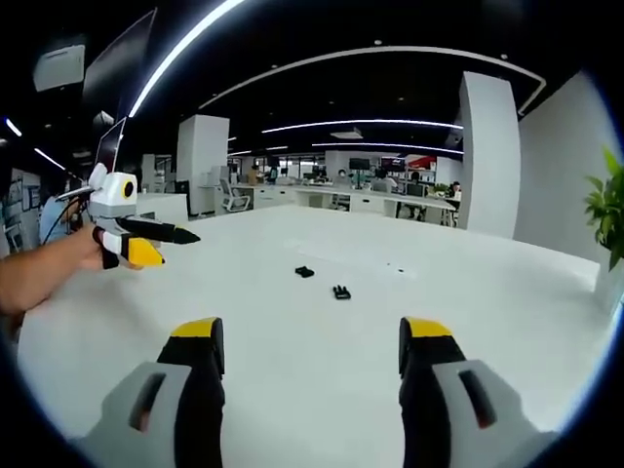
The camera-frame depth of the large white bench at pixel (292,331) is 0.203 m.
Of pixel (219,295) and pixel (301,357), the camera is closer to pixel (301,357).
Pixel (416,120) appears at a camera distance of 3.682 m.
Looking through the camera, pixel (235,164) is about 5.177 m away.
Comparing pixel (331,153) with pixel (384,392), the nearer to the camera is pixel (384,392).
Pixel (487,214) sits 1.686 m from the camera.
